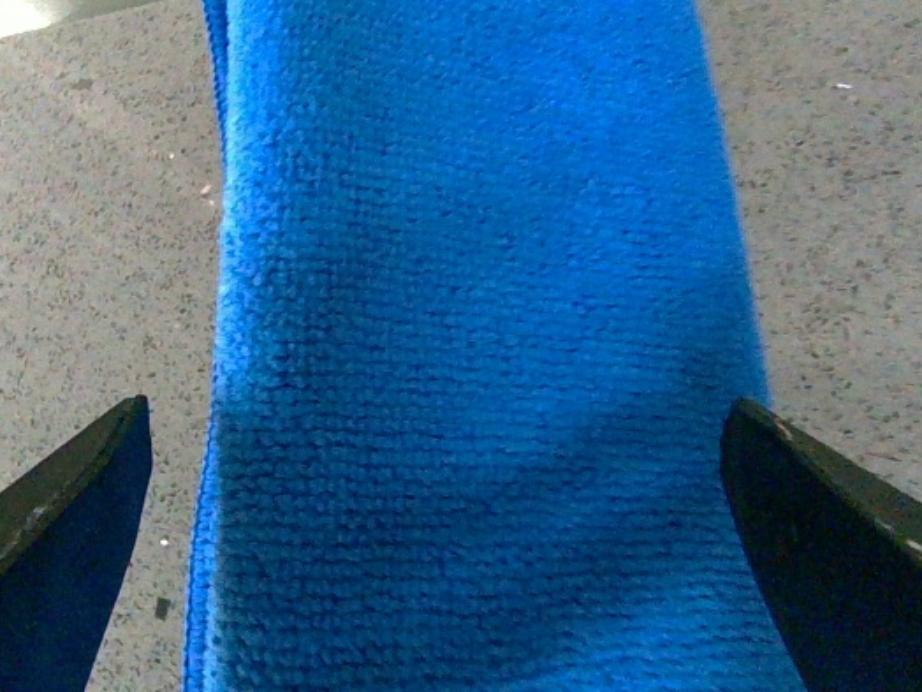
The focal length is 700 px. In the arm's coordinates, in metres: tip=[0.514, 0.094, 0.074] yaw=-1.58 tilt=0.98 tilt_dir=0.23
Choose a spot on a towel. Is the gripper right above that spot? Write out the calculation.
Towel: at (470, 287)
Spot straight below the gripper: (424, 427)
Error right in the picture ≈ 0.008 m
Error up in the picture ≈ 0.022 m
Picture right, in the arm's axes = (cos(yaw), sin(yaw)) = (cos(-1.58), sin(-1.58)) = (-0.009, -1.000)
Picture up, in the arm's axes = (-sin(yaw), cos(yaw)) = (1.000, -0.009)
Move = error right × picture right + error up × picture up = 0.008 × (-0.009, -1.000) + 0.022 × (1.000, -0.009) = (0.022, -0.008) m
New position = tip + move = (0.514, 0.094) + (0.022, -0.008) = (0.536, 0.086) m
Length of the move = √(0.022² + (-0.008)²) = 0.023 m
Lined up (within 0.02 m)? 0.023 ≥ 0.02, so no
